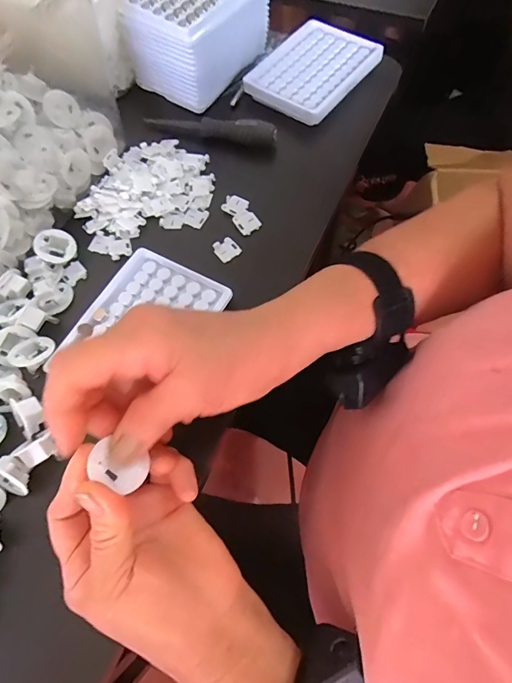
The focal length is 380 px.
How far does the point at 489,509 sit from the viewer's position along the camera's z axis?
0.557 feet

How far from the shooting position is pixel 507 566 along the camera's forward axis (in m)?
0.155

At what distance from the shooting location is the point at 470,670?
0.154m

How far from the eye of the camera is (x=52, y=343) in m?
0.303

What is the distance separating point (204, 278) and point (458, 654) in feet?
0.902

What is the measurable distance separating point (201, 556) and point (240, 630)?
43mm

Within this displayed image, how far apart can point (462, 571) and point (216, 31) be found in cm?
46.6

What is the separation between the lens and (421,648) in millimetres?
170

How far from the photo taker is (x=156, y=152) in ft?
1.275

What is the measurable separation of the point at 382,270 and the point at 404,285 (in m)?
0.018

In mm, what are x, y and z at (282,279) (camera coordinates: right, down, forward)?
(35, -81, 499)

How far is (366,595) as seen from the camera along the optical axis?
0.202 m

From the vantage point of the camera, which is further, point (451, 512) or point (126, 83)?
point (126, 83)

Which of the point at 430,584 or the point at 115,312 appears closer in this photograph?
the point at 430,584

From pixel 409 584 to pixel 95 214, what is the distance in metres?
0.376

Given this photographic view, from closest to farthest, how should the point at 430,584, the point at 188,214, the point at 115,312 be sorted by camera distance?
the point at 430,584
the point at 115,312
the point at 188,214

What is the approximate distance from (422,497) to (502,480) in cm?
4.2

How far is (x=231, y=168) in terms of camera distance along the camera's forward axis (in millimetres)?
423

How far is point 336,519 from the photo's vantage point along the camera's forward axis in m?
0.269

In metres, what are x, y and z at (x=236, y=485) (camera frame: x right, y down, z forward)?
(-0.050, 0.366, 0.963)

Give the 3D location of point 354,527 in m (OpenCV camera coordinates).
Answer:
(0.062, 0.116, 0.237)

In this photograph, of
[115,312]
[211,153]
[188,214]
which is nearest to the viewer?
[115,312]

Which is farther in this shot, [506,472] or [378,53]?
[378,53]
